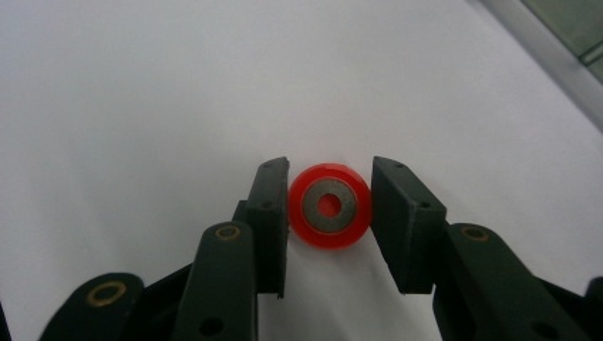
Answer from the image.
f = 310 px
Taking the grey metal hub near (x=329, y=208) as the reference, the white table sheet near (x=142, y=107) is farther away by 4 cm.
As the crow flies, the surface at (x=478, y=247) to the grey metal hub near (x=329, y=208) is 4 cm.
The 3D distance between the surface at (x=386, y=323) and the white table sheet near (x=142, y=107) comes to 13 cm.
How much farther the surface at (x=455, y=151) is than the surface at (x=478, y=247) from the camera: 6 cm.
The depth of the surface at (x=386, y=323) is 11 cm.
